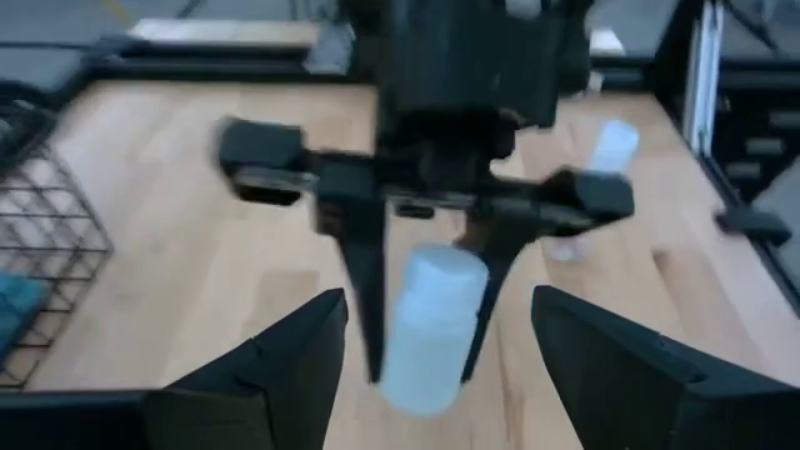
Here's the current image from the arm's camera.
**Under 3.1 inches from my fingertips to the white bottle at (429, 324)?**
Yes

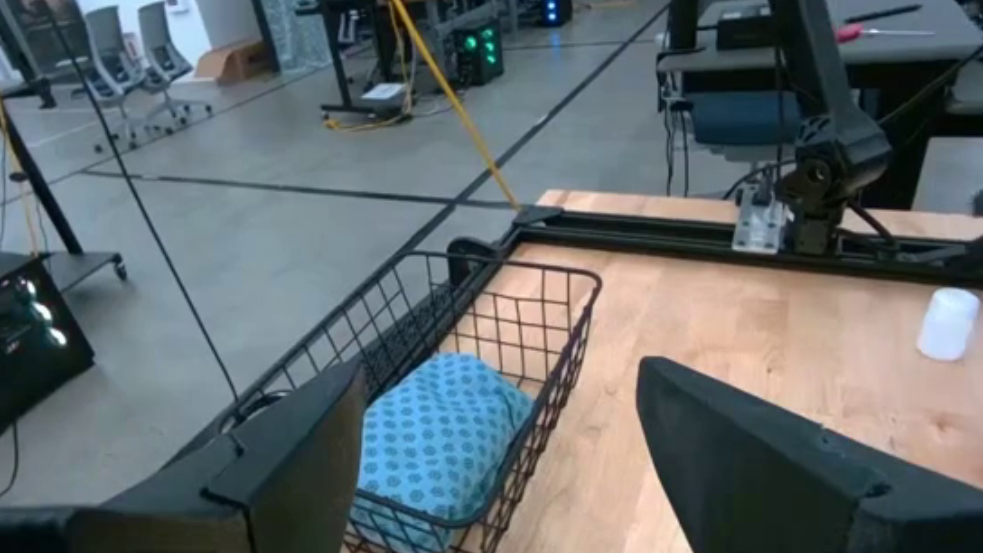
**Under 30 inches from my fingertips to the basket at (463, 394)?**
Yes

